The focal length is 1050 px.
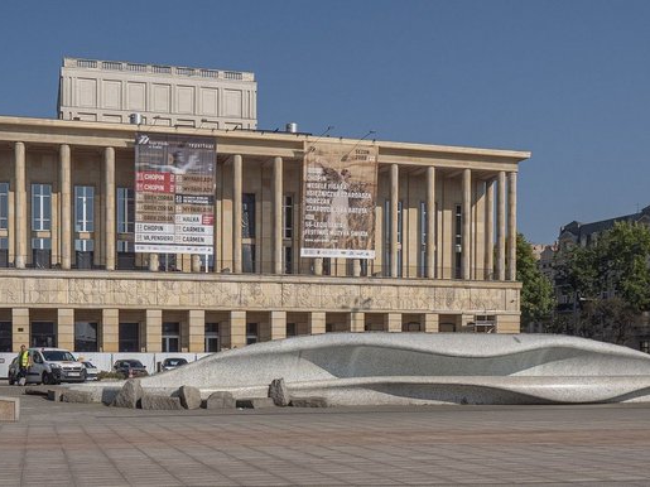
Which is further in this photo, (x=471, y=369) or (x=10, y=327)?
(x=10, y=327)

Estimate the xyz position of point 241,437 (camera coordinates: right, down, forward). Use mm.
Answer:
(-1317, 3064, 16540)

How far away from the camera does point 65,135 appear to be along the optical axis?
67.7m

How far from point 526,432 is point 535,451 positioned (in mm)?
3801

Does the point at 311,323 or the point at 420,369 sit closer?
the point at 420,369

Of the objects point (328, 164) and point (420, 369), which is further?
point (328, 164)

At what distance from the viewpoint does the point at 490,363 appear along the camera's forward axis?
3029cm

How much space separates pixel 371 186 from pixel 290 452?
54.4 metres

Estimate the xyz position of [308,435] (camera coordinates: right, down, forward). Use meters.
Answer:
(-0.26, 3.08, 16.75)

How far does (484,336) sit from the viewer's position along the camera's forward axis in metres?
30.4

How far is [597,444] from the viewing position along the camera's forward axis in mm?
15037

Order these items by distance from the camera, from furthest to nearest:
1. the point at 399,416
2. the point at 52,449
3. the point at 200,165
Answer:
the point at 200,165, the point at 399,416, the point at 52,449

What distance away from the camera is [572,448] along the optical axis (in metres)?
14.4

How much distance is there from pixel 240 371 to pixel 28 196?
4567 centimetres

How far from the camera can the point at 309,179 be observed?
66.0m

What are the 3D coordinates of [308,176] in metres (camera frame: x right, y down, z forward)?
(-1.03, -4.26, 66.00)

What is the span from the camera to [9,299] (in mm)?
64458

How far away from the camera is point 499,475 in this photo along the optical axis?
36.9ft

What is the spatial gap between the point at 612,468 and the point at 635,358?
20713 mm

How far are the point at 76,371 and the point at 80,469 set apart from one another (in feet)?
106

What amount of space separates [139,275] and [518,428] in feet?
167

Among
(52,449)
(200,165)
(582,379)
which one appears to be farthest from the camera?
(200,165)

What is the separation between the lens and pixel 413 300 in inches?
2878
